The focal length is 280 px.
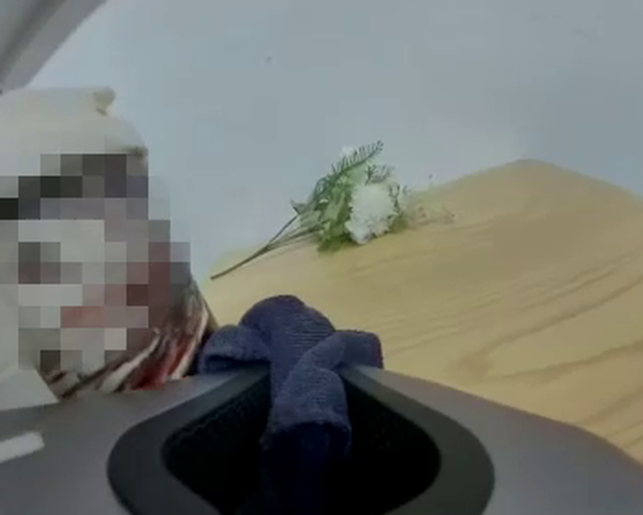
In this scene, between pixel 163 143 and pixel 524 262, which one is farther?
pixel 163 143

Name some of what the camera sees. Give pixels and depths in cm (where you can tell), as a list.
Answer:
- drink container [0,158]
- dark blue cloth [277,327]: 10.9 cm

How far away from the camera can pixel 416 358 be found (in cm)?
17.2

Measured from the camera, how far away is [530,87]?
0.340 metres

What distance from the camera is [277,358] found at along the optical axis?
102 millimetres

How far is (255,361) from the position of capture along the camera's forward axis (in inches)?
4.01

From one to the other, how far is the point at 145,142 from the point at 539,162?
2.340 feet

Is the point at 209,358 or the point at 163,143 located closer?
the point at 209,358

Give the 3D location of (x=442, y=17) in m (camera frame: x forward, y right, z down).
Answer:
(0.317, 0.190, -0.363)

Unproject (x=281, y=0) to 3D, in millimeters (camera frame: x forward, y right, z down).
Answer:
(333, -61, -406)

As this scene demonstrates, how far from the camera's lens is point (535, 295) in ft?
0.557

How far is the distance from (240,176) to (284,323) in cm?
42.3

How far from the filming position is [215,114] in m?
0.428

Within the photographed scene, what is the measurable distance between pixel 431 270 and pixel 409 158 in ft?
0.821

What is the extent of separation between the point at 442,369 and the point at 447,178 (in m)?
0.362

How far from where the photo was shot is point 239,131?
1.434ft

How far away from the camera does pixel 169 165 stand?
18.94 inches

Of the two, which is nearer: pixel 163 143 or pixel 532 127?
pixel 532 127
